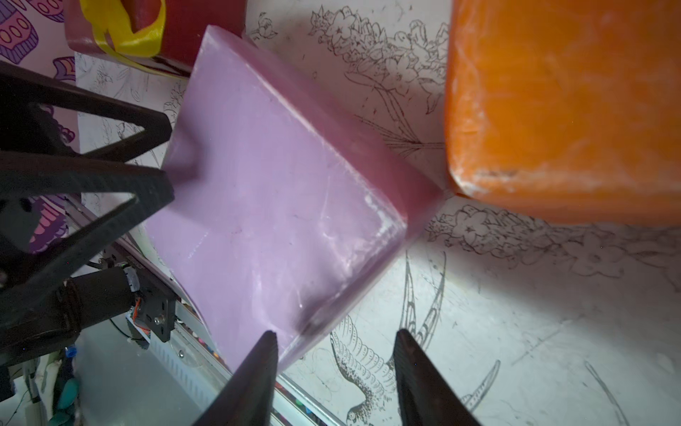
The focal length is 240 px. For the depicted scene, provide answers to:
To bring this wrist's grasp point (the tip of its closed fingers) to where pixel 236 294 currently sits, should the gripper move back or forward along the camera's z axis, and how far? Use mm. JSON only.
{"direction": "forward", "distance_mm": 27}

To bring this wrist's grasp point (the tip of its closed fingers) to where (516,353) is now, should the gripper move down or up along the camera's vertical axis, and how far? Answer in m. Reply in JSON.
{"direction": "down", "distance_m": 0.023}

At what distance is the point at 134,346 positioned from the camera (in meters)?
0.39

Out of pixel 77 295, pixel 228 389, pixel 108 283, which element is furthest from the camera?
pixel 108 283

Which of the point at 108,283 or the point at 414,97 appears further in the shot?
the point at 108,283

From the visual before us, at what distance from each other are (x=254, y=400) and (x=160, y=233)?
12.4 cm

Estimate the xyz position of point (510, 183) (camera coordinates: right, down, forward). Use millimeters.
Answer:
(45, -6, 62)

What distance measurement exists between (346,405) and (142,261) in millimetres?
337

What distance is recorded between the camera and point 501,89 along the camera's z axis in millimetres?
60

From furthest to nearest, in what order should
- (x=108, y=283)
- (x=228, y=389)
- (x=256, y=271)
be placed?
(x=108, y=283) → (x=256, y=271) → (x=228, y=389)

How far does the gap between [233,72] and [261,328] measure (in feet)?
0.37

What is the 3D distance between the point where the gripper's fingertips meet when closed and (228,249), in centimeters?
6.8

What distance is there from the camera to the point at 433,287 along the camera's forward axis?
149mm

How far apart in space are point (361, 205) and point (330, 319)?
50mm

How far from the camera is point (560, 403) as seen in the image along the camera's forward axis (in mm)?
123

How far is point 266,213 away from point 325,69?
0.12m

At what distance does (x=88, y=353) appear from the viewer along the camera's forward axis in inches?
20.14

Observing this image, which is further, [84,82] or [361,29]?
[84,82]

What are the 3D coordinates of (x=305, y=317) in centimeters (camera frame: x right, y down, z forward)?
(-1.2, 4.3, 10.1)

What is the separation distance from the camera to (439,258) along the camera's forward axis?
0.14m

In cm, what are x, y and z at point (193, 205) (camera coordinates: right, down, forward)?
(-7.8, -0.1, 13.2)

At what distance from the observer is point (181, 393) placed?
1.064ft

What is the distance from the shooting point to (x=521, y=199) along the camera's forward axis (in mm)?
63

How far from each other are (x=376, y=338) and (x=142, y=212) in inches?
6.30

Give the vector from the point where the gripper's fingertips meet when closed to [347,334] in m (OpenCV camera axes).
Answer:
(0.009, 0.040, 0.089)

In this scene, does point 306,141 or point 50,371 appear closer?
point 306,141

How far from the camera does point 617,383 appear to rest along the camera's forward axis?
11.2 cm
